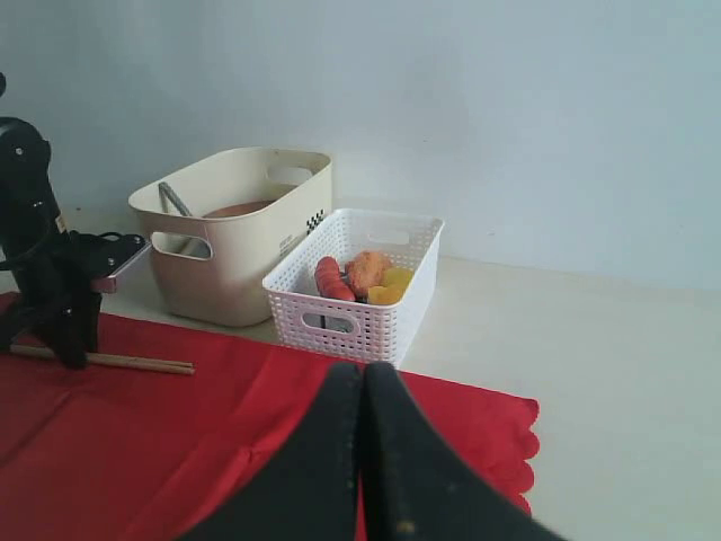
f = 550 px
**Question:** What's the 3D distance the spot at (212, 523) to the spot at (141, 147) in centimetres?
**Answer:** 93.5 centimetres.

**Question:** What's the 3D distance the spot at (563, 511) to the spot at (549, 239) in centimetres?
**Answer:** 37.8 centimetres.

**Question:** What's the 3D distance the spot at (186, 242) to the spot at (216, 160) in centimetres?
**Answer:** 17.4 centimetres.

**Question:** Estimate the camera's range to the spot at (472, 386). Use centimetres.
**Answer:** 54.0 centimetres.

